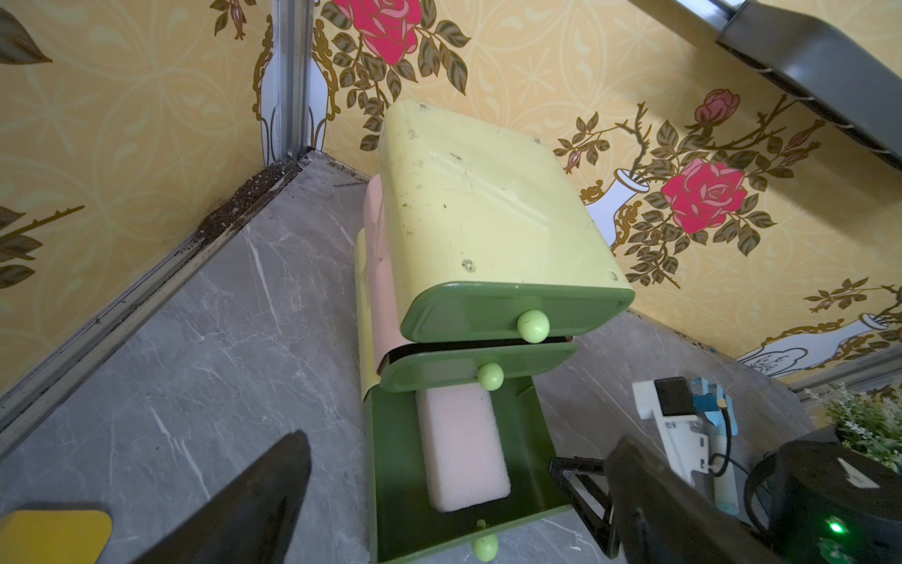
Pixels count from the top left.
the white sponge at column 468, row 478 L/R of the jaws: Right.
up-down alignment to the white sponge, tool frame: Down 19.9 cm.
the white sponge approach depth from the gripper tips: 11.5 cm.
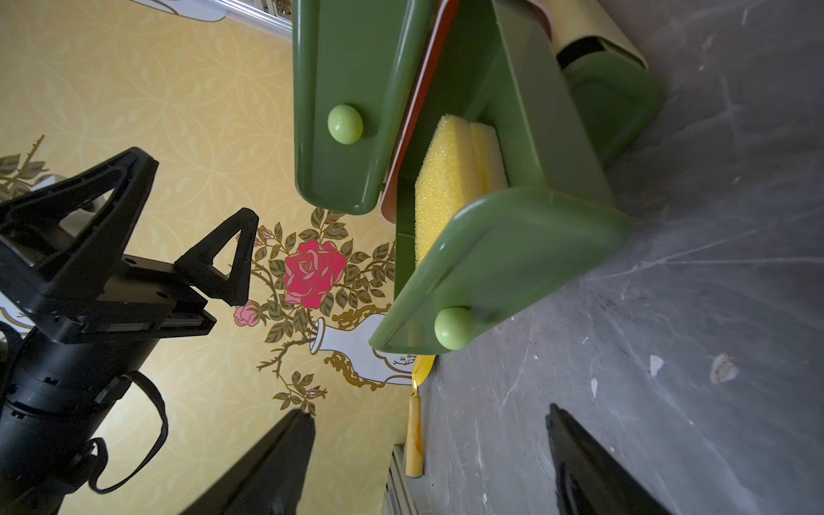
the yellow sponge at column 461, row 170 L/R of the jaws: Right.
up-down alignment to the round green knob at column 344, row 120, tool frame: Up 7.9 cm.
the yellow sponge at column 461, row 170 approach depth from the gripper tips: 12.8 cm.
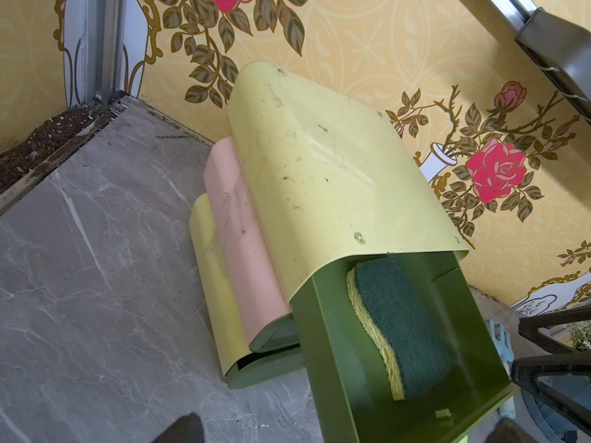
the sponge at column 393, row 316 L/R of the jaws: Right.
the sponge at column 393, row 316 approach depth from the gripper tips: 14.8 cm.
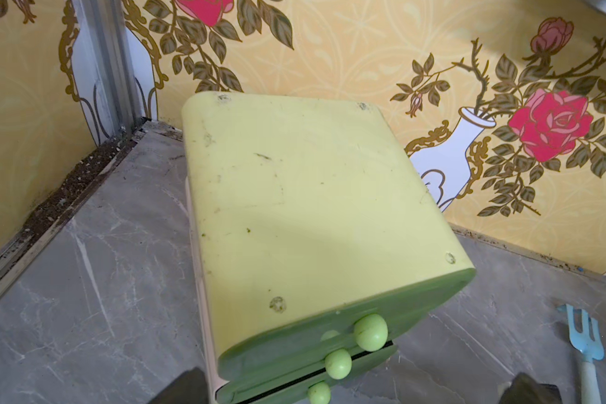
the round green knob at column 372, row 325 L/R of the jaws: Right.
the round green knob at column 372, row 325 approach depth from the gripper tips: 9.5 cm.
